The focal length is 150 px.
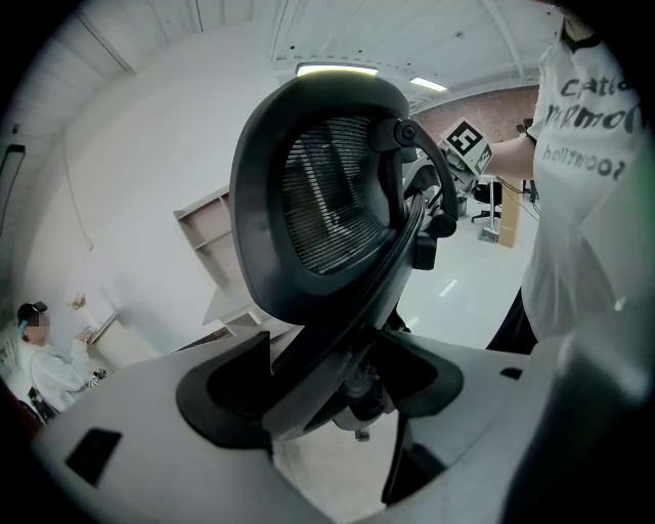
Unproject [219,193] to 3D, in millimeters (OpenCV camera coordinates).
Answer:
(-674, -410, 817)

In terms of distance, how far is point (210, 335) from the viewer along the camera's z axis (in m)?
1.087

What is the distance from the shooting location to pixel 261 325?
3.734 feet

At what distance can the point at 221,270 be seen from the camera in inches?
40.48

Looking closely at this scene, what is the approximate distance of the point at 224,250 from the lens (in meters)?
1.000

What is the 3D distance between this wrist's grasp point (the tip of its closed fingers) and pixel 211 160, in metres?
1.209

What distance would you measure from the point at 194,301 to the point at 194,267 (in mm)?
286

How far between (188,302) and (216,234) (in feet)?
1.872

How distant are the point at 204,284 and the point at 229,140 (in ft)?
3.261

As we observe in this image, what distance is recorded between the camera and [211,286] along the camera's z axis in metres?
0.947

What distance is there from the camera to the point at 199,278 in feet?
2.952

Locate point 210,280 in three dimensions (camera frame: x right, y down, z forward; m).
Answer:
(-0.818, 0.155, 0.933)

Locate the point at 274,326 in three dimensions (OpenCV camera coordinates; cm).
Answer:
(-40.4, 53.2, 111.5)

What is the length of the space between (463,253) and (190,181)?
92.78 inches

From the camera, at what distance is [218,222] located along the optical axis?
92.1 cm

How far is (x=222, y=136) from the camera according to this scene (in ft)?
2.403

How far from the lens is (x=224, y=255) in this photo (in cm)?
101.0

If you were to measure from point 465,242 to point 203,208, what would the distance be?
2459 millimetres

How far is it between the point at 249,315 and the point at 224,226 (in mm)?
706
